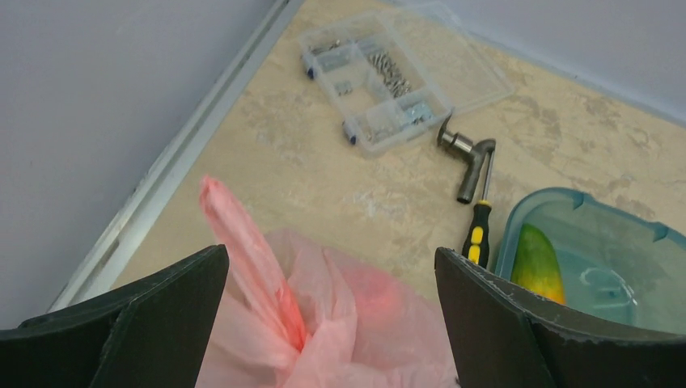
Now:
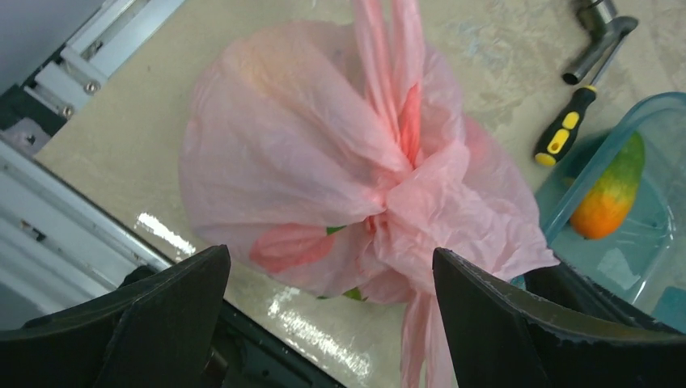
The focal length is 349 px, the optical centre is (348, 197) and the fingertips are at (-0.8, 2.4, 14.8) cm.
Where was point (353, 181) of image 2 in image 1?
[261, 384]
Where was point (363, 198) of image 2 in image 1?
out of view
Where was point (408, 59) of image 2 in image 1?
[262, 275]
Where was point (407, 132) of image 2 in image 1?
[289, 325]
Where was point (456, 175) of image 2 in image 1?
[328, 355]
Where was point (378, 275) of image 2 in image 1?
out of view
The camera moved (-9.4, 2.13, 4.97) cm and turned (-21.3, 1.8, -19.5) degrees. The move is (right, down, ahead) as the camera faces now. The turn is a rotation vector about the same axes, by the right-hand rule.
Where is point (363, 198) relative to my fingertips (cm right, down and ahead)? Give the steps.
In image 1: out of view, so can't triangulate
Depth ≈ 19.3 cm
Right of the camera = (x - centre x) * depth / focal length = (363 - 348) * 19.3 / 349 = 0.8 cm
Down from the camera = (y - centre y) * depth / focal length = (198 - 197) * 19.3 / 349 = 0.1 cm
Offset = (right, down, depth) - fingertips = (0.8, 0.1, 19.3) - (-0.8, 2.4, 14.8) = (1.6, -2.3, 4.5) cm
Between the fingers? no
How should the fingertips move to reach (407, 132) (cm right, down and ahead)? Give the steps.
In image 1: (289, 325)
Lens distortion: small
Without the rotation = (289, 325) rotated by (21.3, -1.8, 19.5) degrees = (265, 165)
Parallax in x = 265 - 407 = -142 px
Pixels from centre = 265 - 348 = -83 px
Depth = (focal length * move right - pixels from centre * move ahead) / parallax = (349 * (-9.4) - (-83) * 4.97) / (-142) = (-3280.6 - (-412.51)) / (-142) = -2868.09 / (-142) = 20.2 cm
Right of the camera = (x - centre x) * depth / focal length = (407 - 348) * 20.2 / 349 = 3.4 cm
Down from the camera = (y - centre y) * depth / focal length = (132 - 197) * 20.2 / 349 = -3.8 cm
Offset = (right, down, depth) - fingertips = (3.4, -3.8, 20.2) - (-0.8, 2.4, 14.8) = (4.2, -6.2, 5.4) cm
Between the fingers? no
